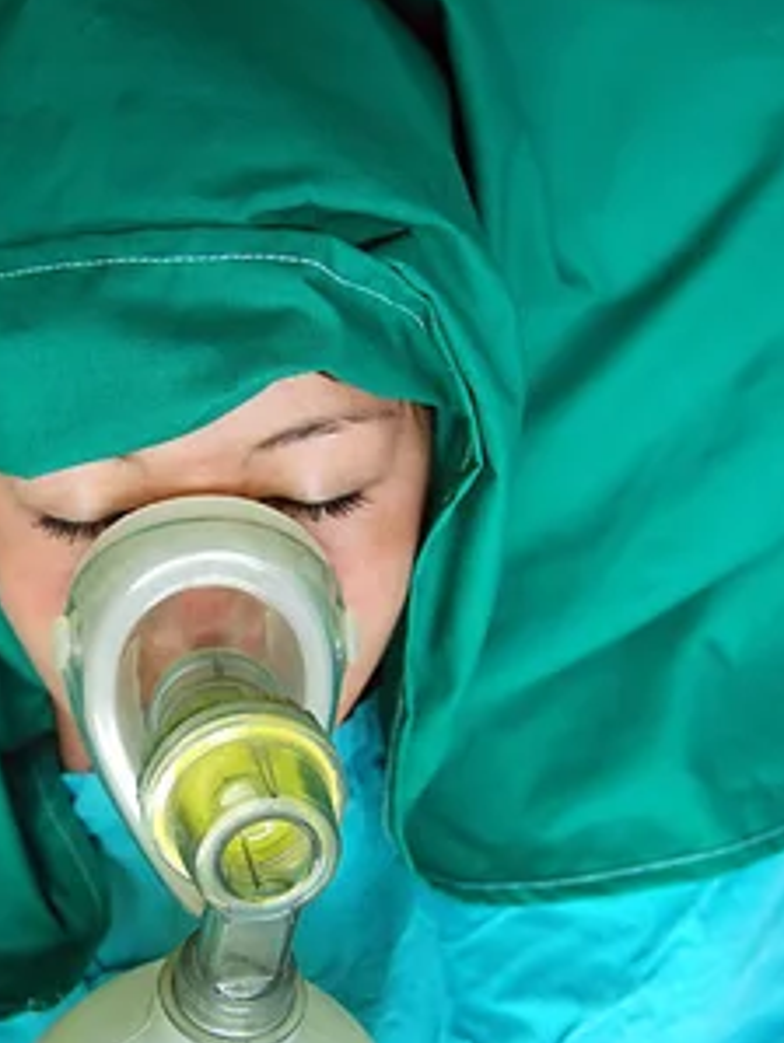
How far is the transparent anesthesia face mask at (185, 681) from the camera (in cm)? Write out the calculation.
Edge pixels: (201, 496), (201, 916)
Real size ≈ 17.8 cm
Size in pixels = 916 − 496 = 420 px
Focal length ≈ 1890 px
Depth = focal length × real size ÷ size in pixels = 1890 × 17.8 ÷ 420 = 80.1 cm
